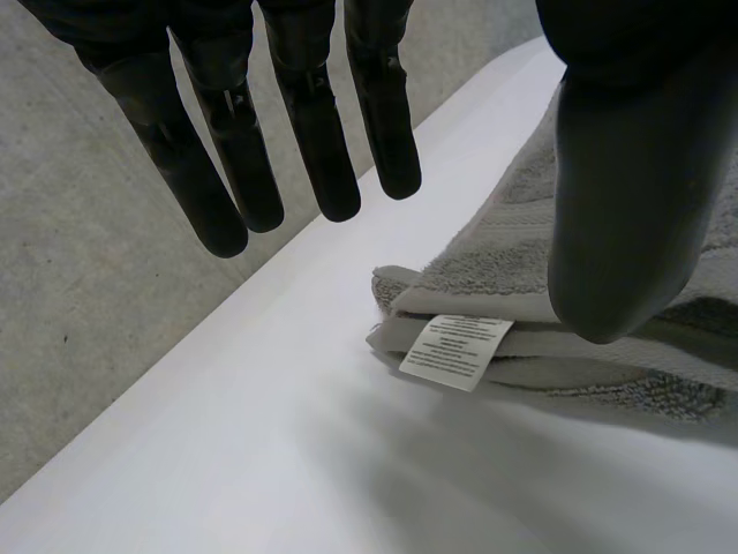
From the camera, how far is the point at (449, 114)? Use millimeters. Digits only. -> 733
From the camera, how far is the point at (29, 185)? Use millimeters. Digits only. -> 526
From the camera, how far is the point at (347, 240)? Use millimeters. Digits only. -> 571
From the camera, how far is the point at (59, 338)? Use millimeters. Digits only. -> 554
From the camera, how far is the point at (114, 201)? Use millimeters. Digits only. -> 572
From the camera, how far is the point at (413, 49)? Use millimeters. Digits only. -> 783
